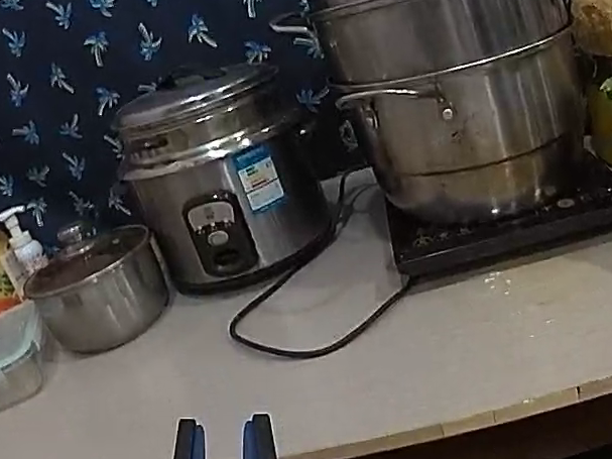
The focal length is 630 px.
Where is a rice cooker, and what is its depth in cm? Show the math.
Location: (218, 174)
Opposite edges: (131, 198), (308, 158)
Size in the image = sqrt((308 - 131)^2 + (198 - 158)^2) = 181 px
True size ≈ 23.1 cm
Distance = focal length * true size / size in the image = 630 * 23.1 / 181 = 80.4 cm
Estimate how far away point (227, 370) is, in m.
0.659
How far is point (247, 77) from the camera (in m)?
0.738
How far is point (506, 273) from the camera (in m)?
0.607
